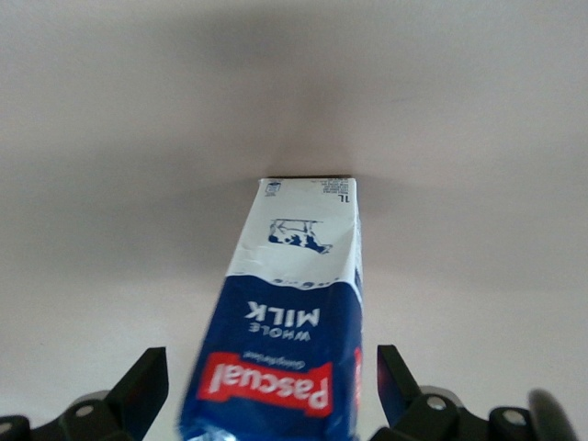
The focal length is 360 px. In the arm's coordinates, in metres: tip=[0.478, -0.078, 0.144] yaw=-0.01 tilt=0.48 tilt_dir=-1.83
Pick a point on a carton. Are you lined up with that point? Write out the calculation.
Carton: at (284, 339)
Spot straight below the gripper: (272, 351)
Gap right in the image ~ 0.004 m
Gap up in the image ~ 0.003 m
Image right, in the arm's axes = (cos(yaw), sin(yaw)) = (cos(-0.01), sin(-0.01)) = (1.000, -0.010)
Image up, in the arm's axes = (-sin(yaw), cos(yaw)) = (0.010, 1.000)
Move = gap right * image right + gap up * image up = 0.004 * (1.000, -0.010) + 0.003 * (0.010, 1.000) = (0.004, 0.003) m
New position = tip + move = (0.478, -0.078) + (0.004, 0.003) = (0.482, -0.075) m
Length of the move = sqrt(0.004**2 + 0.003**2) = 0.005 m
Lined up (within 0.02 m)? 0.005 < 0.02, so yes
